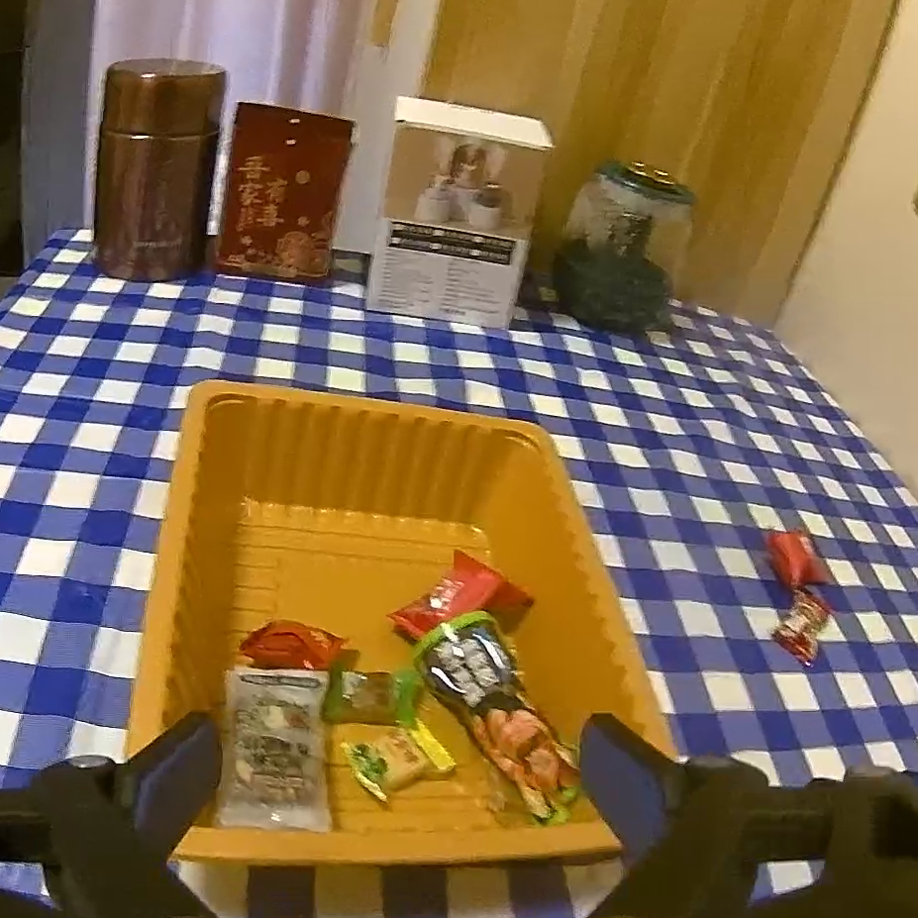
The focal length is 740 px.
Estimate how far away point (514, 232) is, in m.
0.589
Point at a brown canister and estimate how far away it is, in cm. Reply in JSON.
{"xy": [160, 104], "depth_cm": 50.9}
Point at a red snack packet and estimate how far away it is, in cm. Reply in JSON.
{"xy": [281, 645], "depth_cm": 33.9}
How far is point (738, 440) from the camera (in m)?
0.603
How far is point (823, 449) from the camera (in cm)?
63.2
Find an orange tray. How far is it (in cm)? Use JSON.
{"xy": [325, 511], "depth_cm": 43.7}
